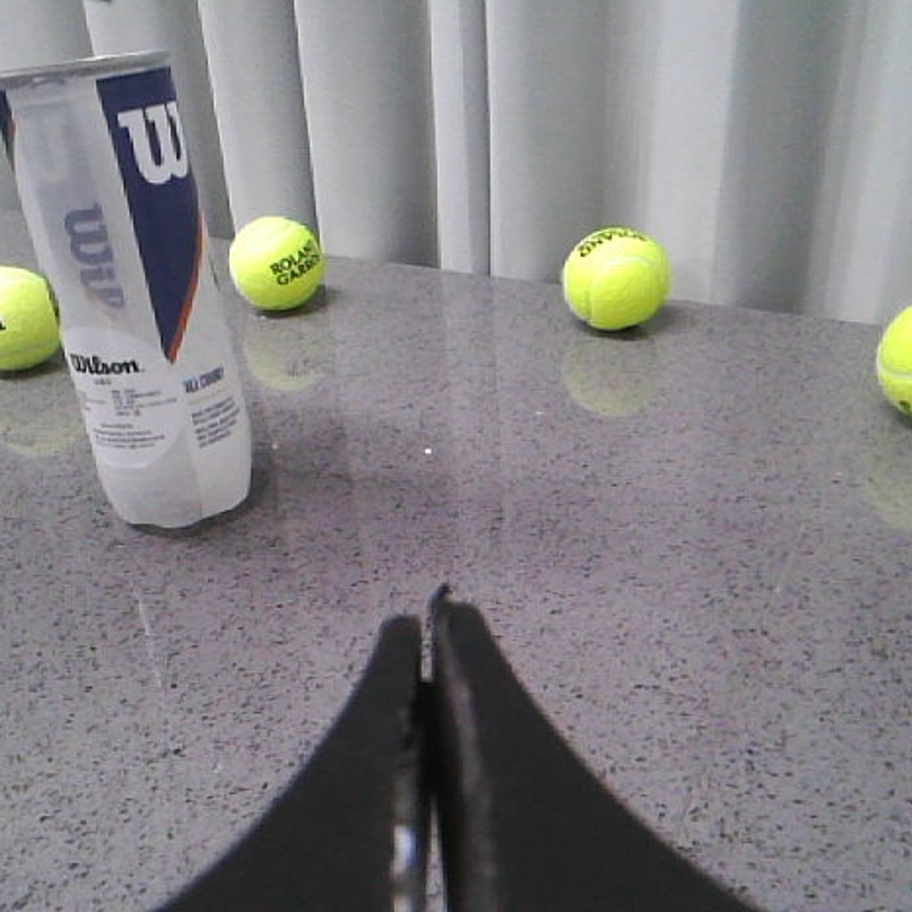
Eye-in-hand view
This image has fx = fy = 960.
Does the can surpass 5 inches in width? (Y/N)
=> N
